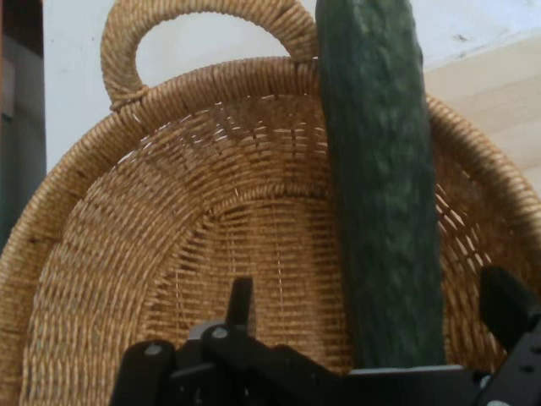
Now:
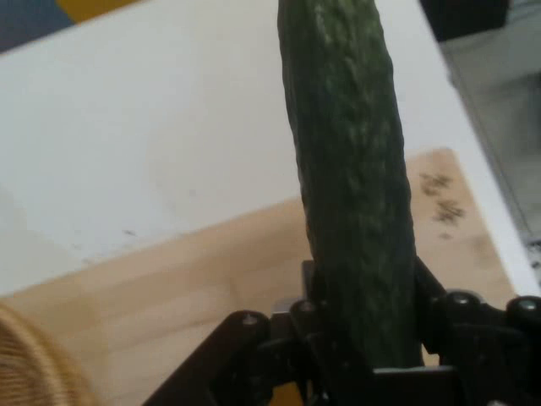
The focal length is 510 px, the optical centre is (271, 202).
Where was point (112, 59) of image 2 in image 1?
out of view
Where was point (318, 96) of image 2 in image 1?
moved
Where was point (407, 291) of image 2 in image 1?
moved
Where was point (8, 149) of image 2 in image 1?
out of view
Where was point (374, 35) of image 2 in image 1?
moved
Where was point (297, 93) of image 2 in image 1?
moved
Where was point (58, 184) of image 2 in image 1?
out of view
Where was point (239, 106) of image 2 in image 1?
out of view
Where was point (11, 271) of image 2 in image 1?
hidden
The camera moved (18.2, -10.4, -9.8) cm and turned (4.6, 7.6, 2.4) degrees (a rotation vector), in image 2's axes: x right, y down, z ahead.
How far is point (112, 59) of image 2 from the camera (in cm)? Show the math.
Match in image 1: out of view, so can't triangulate
Estimated depth: about 49.5 cm
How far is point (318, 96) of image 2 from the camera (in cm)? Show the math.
Match in image 1: it moved, so can't triangulate
Estimated depth: about 14.0 cm
